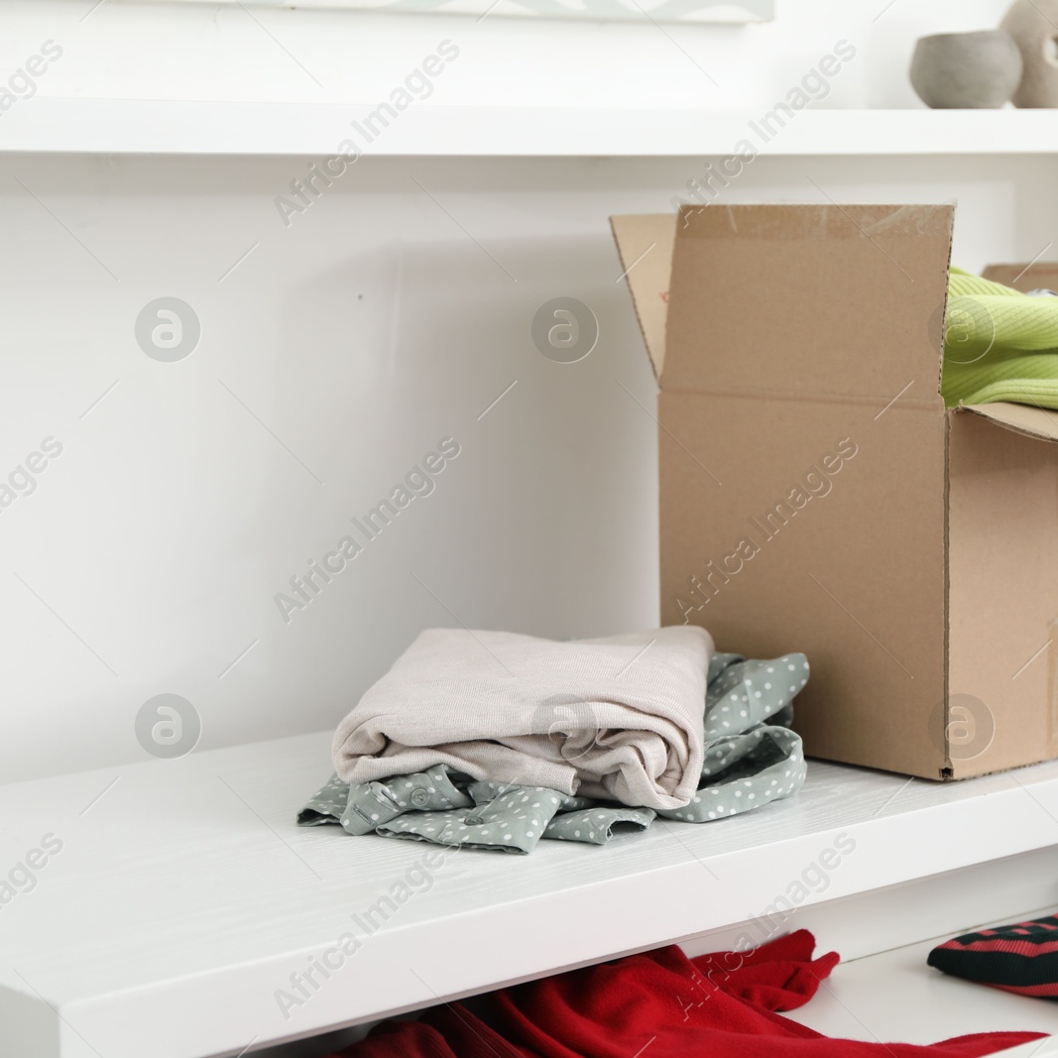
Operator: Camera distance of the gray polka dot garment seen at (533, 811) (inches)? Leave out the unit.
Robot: 65.9
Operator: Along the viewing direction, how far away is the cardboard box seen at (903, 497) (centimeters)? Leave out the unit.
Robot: 182.3
